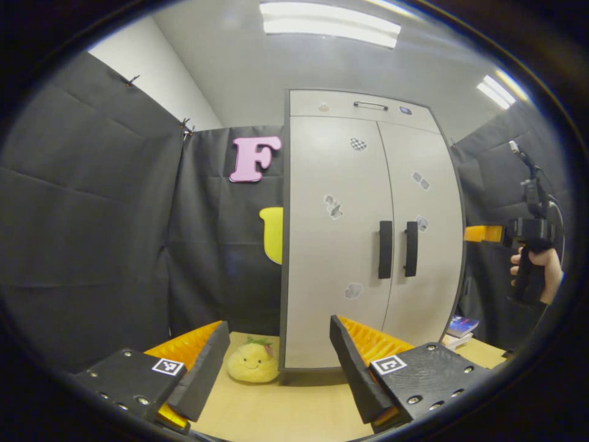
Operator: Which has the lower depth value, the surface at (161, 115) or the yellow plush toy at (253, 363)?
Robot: It's the yellow plush toy at (253, 363).
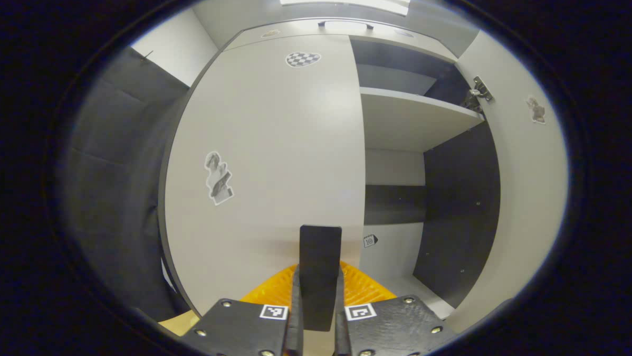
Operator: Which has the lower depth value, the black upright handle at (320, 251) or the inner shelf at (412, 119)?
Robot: It's the black upright handle.
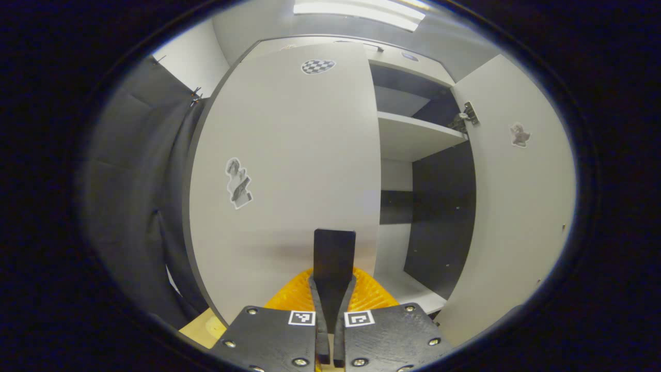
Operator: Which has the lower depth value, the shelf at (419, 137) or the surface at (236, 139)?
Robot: It's the surface at (236, 139).
